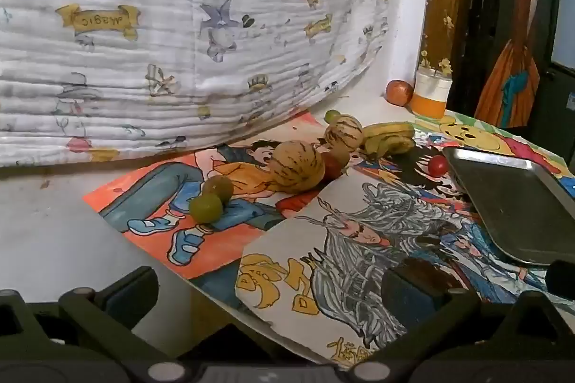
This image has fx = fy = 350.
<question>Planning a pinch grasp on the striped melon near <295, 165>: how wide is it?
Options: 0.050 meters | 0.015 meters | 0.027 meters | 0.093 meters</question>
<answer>0.050 meters</answer>
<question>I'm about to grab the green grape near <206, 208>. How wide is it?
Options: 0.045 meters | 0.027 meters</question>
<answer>0.027 meters</answer>
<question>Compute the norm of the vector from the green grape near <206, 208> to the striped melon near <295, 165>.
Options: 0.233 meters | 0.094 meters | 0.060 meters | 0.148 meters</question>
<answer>0.094 meters</answer>
